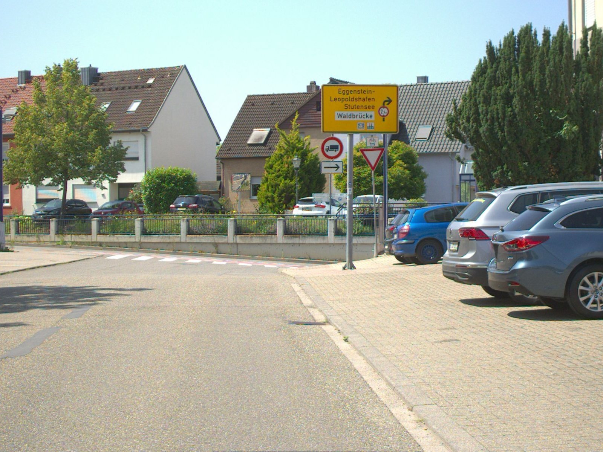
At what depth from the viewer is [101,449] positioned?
26.3 ft

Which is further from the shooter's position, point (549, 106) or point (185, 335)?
point (549, 106)

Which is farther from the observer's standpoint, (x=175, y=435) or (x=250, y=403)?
(x=250, y=403)

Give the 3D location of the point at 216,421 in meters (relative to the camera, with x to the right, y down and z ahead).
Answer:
(-0.60, 1.37, 9.07)

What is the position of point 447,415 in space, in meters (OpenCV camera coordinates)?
(1.04, 1.35, 9.22)

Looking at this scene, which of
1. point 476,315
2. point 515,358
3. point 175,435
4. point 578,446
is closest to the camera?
point 578,446

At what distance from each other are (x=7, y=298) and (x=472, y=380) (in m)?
12.7

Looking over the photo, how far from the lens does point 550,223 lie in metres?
15.5

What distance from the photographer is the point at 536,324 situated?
15496 mm

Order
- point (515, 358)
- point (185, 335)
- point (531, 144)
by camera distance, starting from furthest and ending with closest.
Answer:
point (531, 144)
point (185, 335)
point (515, 358)

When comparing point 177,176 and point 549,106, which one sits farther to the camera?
point 177,176

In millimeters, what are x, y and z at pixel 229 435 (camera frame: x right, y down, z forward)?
(-479, 1387, 8586)

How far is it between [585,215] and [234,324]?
4.60 meters

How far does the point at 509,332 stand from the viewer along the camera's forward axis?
48.1 feet

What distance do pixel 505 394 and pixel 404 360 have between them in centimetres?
227

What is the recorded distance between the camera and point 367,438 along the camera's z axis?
27.8 feet

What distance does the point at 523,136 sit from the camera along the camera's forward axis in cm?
2826

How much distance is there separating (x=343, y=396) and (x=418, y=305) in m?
8.73

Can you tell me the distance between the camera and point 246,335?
15.1 metres

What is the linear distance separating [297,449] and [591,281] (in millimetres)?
8159

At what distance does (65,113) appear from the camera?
68559mm

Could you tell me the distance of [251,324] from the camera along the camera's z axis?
16.6m

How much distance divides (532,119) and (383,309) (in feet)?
36.0
